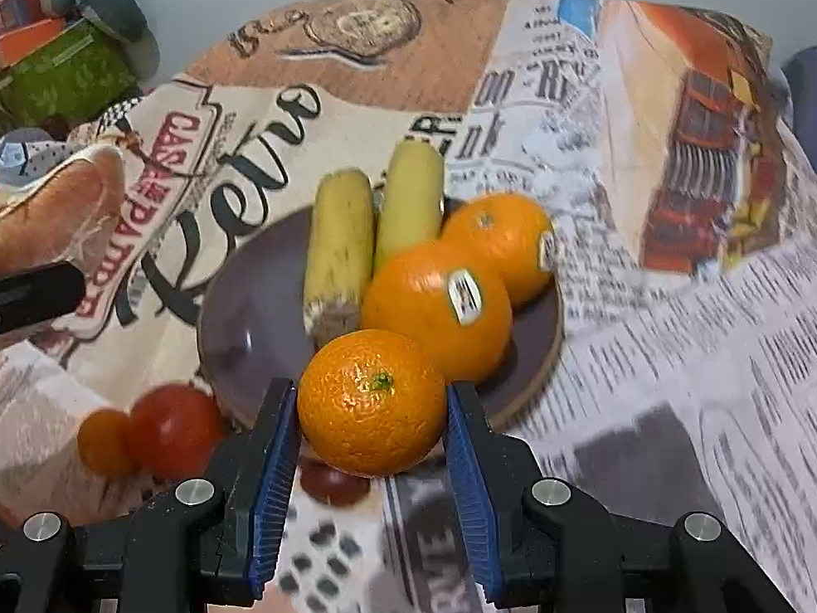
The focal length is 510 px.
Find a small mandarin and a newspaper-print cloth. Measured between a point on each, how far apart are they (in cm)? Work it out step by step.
Small mandarin: at (370, 401), depth ≈ 10.1 cm
Newspaper-print cloth: at (754, 352), depth ≈ 21.2 cm
Gap across the image ≈ 20.5 cm
Depth gap = 21.2 - 10.1 = 11.1 cm
Straight-line distance = sqrt(gap across the image^2 + depth gap^2) = sqrt(20.5^2 + 11.1^2) = 23.3 cm
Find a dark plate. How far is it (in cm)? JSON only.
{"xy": [249, 336], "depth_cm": 27.7}
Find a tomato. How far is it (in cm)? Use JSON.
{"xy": [174, 428], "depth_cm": 21.3}
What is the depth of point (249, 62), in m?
0.520
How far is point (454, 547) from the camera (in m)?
0.190
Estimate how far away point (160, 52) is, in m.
1.497
